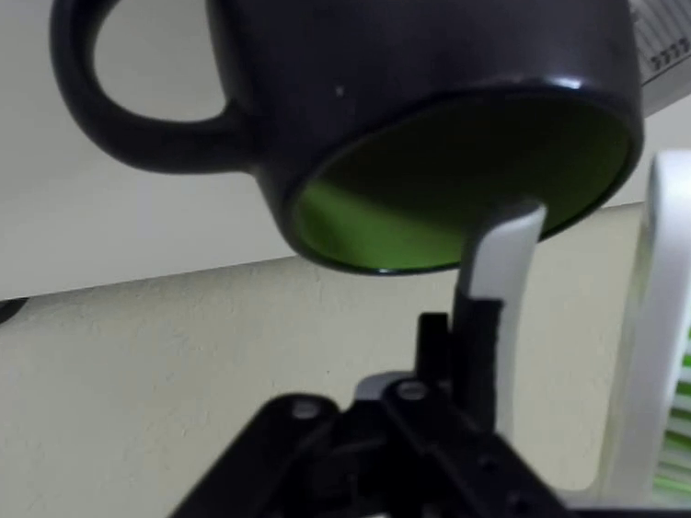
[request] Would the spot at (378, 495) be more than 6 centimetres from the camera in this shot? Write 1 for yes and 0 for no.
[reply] 1
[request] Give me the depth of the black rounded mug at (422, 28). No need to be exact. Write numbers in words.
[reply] thirteen centimetres
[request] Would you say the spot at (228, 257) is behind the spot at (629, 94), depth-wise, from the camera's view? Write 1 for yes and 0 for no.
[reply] 1
